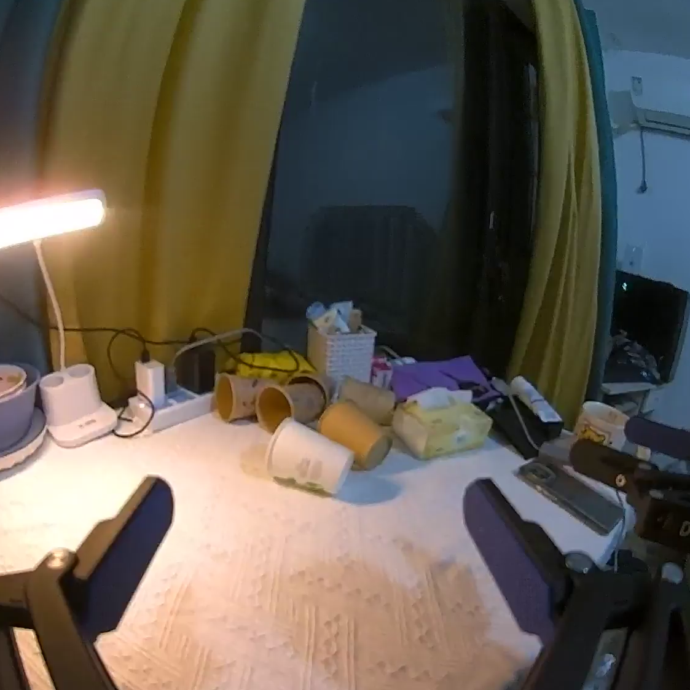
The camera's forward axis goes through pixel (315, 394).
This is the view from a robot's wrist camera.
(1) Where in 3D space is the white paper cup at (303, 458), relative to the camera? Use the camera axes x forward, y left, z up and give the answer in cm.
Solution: (39.6, 1.2, -8.4)
